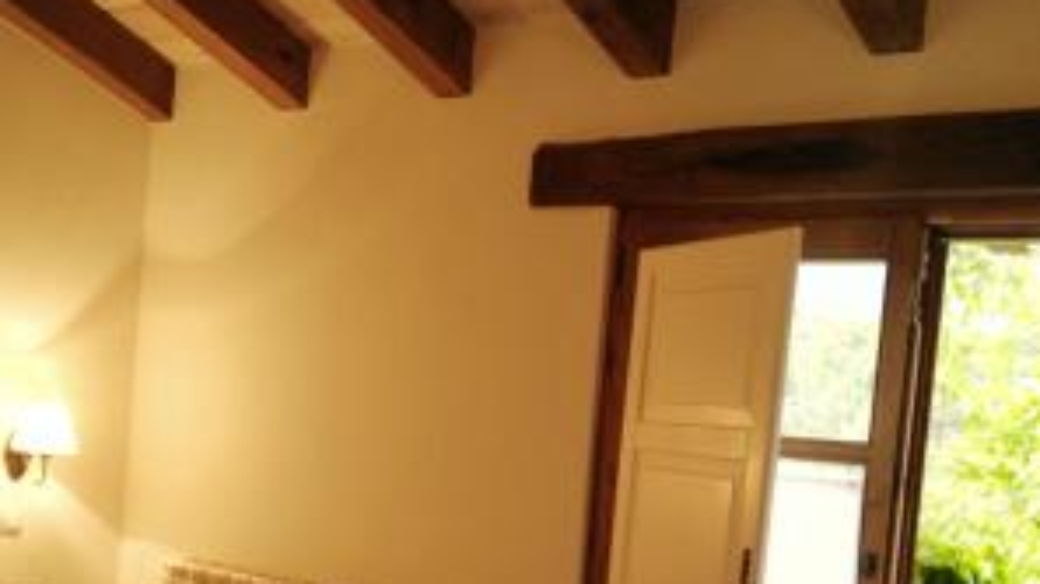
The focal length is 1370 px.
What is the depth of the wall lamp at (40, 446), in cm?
378.9
